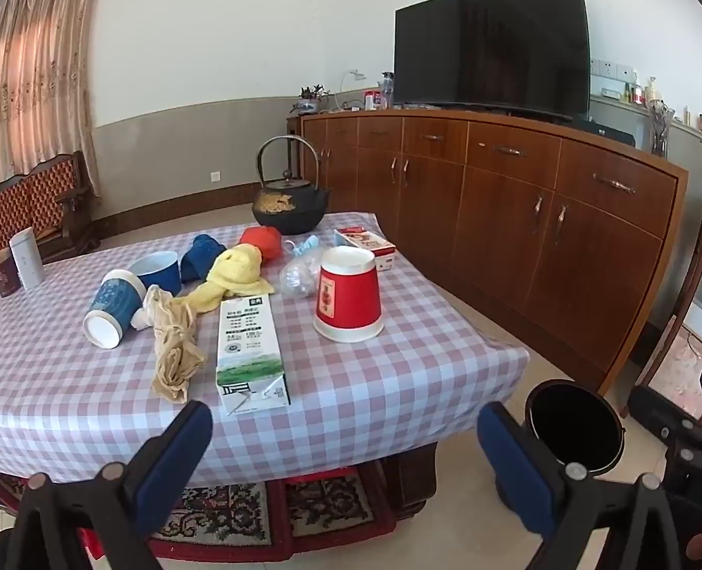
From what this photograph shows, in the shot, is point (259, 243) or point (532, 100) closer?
point (259, 243)

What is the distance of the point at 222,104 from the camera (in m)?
2.21

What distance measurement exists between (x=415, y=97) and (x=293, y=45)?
1593 mm

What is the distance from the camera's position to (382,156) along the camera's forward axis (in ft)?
4.89

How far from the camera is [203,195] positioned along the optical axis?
8.106 feet

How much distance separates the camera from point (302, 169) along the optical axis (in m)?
2.36

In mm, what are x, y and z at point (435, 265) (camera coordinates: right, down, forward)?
(374, -90, 1360)

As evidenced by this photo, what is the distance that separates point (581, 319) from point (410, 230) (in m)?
0.87

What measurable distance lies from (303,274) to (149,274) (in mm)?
207

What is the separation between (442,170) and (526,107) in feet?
1.59

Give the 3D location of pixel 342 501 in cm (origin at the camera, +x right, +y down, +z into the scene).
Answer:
(-1.3, 38.0, 46.3)

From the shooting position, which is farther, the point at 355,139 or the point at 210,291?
the point at 355,139

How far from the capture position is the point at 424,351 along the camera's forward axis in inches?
11.89

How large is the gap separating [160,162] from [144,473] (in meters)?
2.81

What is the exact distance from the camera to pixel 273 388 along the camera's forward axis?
0.23 meters

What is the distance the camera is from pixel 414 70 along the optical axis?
145.8 cm

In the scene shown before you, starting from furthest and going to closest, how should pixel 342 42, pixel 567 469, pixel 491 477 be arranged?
pixel 342 42, pixel 491 477, pixel 567 469

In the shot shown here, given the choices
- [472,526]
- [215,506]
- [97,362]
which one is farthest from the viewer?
[472,526]

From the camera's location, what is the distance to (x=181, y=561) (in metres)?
0.36

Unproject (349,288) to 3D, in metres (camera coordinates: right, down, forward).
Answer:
(-0.002, 0.003, 0.294)

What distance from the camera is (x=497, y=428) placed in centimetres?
8.5

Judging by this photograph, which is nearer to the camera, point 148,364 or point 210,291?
point 148,364

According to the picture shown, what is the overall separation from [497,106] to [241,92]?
2.11 meters
